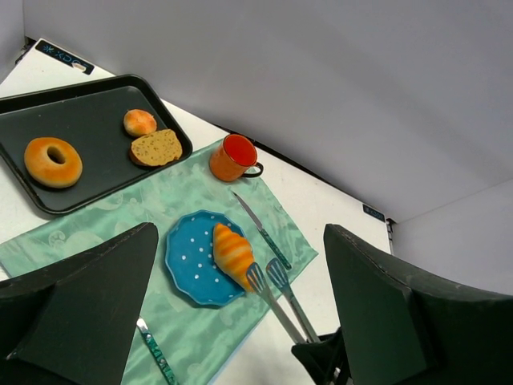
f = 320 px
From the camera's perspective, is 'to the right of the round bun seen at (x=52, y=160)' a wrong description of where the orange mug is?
no
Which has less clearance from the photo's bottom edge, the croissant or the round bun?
the croissant
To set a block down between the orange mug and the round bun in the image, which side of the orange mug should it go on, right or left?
left
